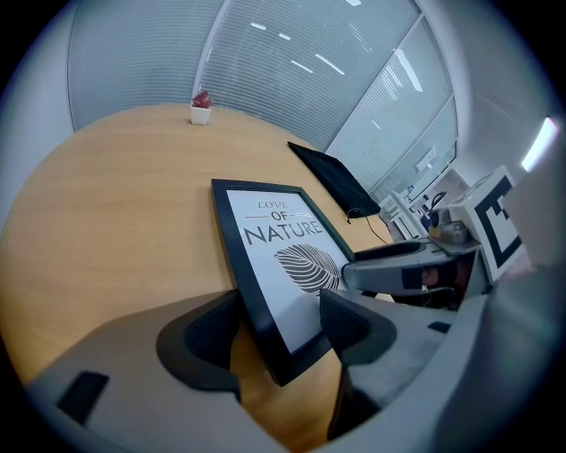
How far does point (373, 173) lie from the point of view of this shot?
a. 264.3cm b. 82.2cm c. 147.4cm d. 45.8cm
c
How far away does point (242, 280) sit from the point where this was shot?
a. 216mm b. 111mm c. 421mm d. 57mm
b
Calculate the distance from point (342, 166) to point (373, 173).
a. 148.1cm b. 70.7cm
a
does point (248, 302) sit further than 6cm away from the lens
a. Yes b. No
a
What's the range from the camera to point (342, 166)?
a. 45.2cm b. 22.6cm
a
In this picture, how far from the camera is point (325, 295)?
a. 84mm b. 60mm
a
